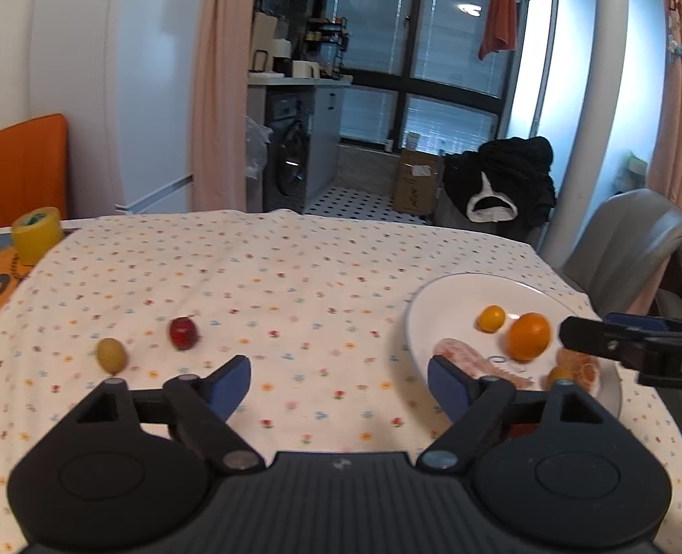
Locate a red fruit with one point.

(183,332)

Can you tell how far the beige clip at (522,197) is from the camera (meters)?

I can't answer that: there isn't a beige clip in the photo.

